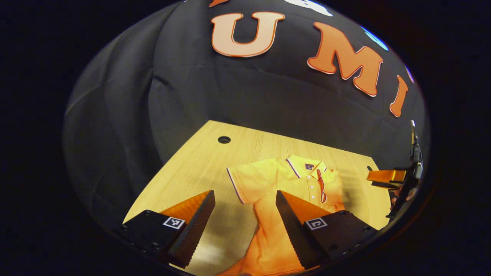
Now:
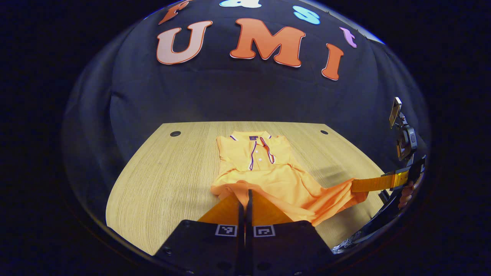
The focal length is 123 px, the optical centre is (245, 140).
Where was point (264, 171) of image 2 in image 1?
hidden
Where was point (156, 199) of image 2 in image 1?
hidden
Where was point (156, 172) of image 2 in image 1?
[198, 191]
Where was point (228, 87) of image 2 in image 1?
[297, 99]
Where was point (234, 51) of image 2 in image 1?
[313, 59]
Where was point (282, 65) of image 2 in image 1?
[358, 90]
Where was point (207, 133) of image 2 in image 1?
[260, 149]
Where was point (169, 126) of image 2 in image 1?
[217, 126]
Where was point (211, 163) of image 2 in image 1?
[263, 194]
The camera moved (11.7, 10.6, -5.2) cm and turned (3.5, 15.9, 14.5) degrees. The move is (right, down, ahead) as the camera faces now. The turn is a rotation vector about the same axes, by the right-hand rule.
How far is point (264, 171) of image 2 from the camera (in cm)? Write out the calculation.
Same point in image 1: hidden, so can't triangulate
Estimated depth ≈ 35.1 cm
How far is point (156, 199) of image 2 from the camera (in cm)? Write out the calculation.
Same point in image 1: hidden, so can't triangulate
Estimated depth ≈ 22.1 cm
